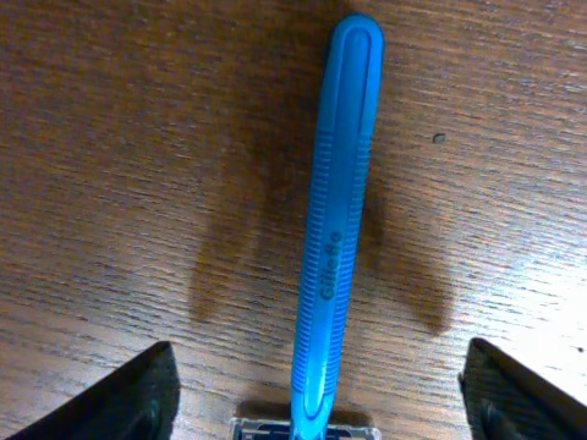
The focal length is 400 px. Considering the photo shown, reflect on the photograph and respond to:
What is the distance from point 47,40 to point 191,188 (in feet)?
0.129

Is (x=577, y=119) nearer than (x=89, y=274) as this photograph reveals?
Yes

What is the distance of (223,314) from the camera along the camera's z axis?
10.4 centimetres

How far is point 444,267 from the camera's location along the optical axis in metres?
0.094

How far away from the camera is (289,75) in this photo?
0.262 ft

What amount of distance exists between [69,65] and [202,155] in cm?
3.1

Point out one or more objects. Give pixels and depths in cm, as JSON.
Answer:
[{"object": "blue razor", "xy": [336, 220], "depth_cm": 7.6}]

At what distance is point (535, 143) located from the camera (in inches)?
3.18

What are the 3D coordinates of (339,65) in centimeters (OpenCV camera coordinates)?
(0.8, -2.7, 6.9)

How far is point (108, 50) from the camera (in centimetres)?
8.1

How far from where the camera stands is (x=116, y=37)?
0.262ft

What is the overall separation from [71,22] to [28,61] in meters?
0.013

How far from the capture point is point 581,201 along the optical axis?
8.5 centimetres

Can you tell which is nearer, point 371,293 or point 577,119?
point 577,119

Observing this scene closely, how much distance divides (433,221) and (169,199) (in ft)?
0.199

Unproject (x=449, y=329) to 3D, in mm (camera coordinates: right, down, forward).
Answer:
(41, 29, 100)

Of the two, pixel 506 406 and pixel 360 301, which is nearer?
pixel 506 406

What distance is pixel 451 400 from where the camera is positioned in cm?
11.0
